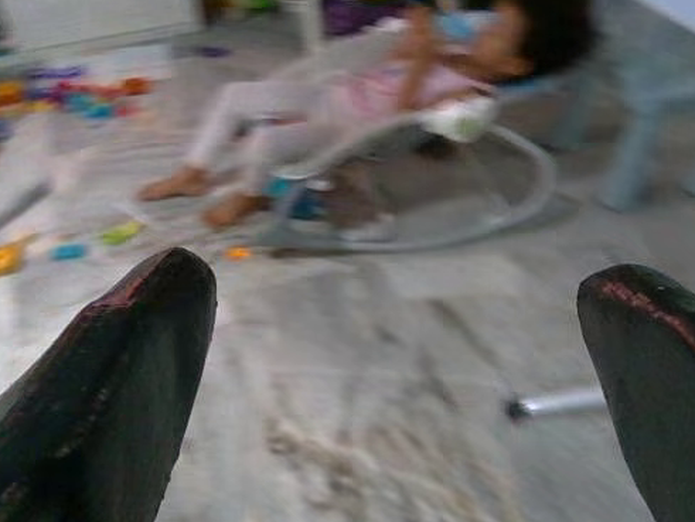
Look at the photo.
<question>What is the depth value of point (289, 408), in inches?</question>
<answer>37.3 in.</answer>
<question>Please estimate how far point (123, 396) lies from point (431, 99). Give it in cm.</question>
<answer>106.5 cm.</answer>
